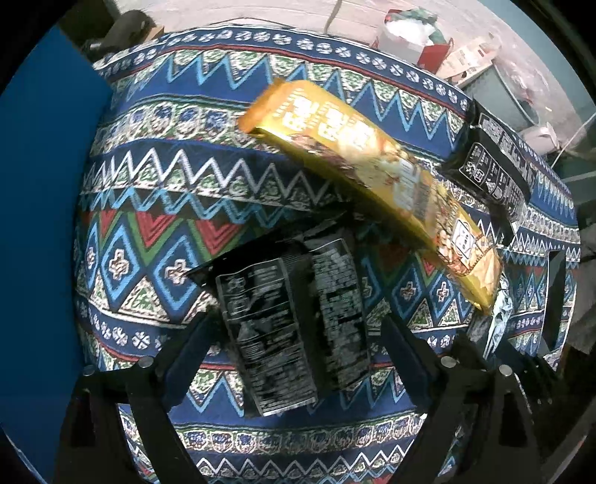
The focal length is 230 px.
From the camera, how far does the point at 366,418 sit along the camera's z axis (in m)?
0.135

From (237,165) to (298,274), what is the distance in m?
0.068

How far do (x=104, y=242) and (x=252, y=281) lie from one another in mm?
93

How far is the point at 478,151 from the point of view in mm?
116

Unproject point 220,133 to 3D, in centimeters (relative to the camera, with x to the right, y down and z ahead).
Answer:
(-4.3, -6.7, 11.3)

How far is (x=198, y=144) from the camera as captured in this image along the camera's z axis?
109mm

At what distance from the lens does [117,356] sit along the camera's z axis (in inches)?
3.74

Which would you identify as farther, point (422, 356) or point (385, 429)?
point (385, 429)

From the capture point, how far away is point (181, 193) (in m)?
0.108

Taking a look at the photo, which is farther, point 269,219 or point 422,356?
point 269,219

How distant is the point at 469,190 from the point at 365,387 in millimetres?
169

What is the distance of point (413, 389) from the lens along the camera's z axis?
0.225 ft

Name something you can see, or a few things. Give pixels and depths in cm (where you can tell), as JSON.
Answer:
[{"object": "black snack packet", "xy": [294, 327], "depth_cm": 9.9}, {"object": "patterned cloth", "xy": [149, 179], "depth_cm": 10.2}, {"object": "blue panel", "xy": [41, 223]}]

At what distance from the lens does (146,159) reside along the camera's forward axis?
100mm

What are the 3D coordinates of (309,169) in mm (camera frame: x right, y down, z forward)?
(7, -47, 126)

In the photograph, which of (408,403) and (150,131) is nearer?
(150,131)

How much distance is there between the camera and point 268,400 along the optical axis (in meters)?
0.095

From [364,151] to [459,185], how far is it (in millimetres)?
103
